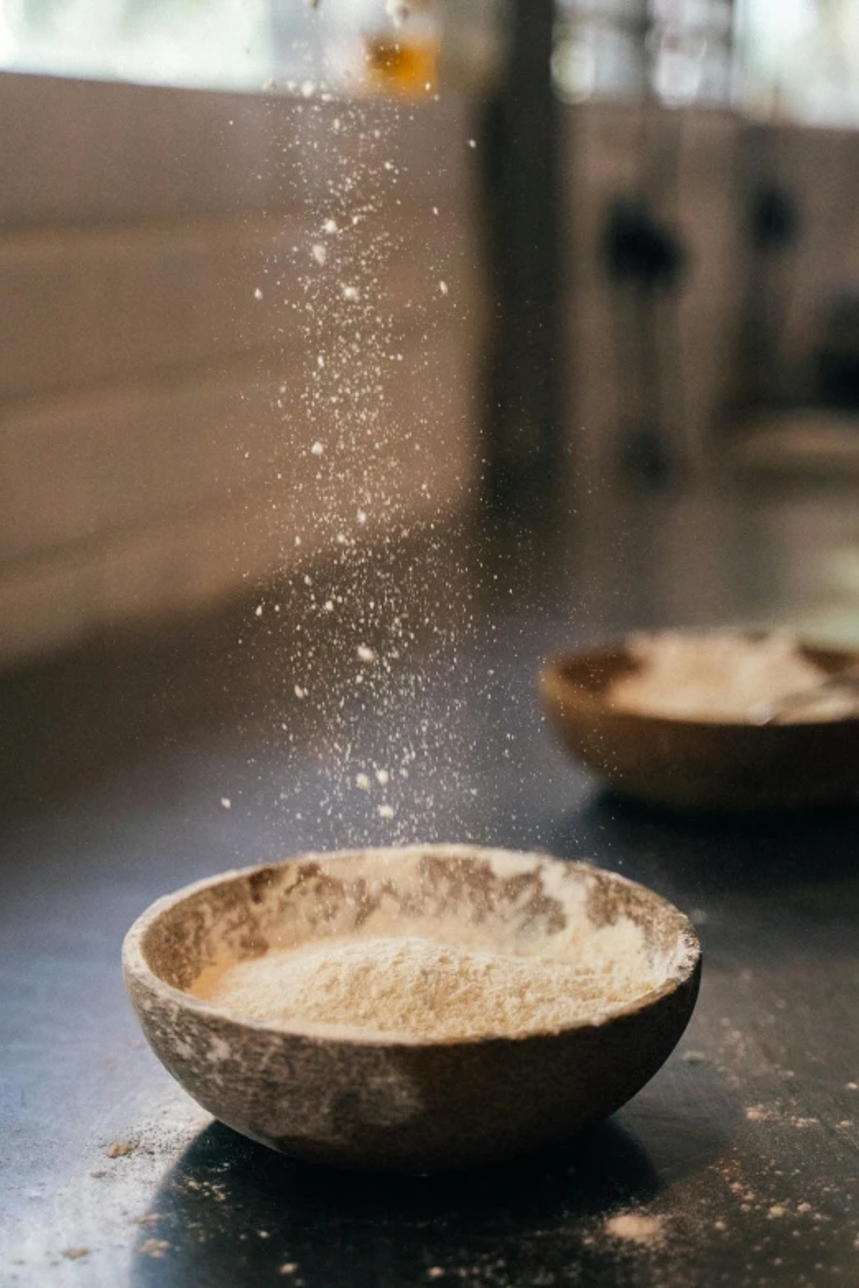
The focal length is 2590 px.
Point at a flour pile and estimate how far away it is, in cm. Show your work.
Position in the image: (418, 987)
Opposite edges: (195, 987), (652, 987)
Size in pixels = 652 − 195 = 457 px
Actual size ≈ 11.0 cm
Depth = focal length × actual size ÷ size in pixels = 2590 × 11.0 ÷ 457 = 62.3 cm
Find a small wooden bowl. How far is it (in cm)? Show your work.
Position in the image: (405, 1073)
Opposite edges: (134, 1004), (687, 1014)
Size in pixels = √((687 − 134)² + (1014 − 1004)²) = 553 px
Actual size ≈ 12.7 cm
Depth = focal length × actual size ÷ size in pixels = 2590 × 12.7 ÷ 553 = 59.5 cm
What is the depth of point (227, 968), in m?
0.664
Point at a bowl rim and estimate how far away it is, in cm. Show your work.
Position in the image: (389, 1040)
Opposite edges: (122, 956), (700, 956)
Size in pixels = 700 − 122 = 578 px
Actual size ≈ 13.6 cm
Depth = focal length × actual size ÷ size in pixels = 2590 × 13.6 ÷ 578 = 60.9 cm
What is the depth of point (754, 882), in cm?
83.1
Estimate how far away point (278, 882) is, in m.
0.695
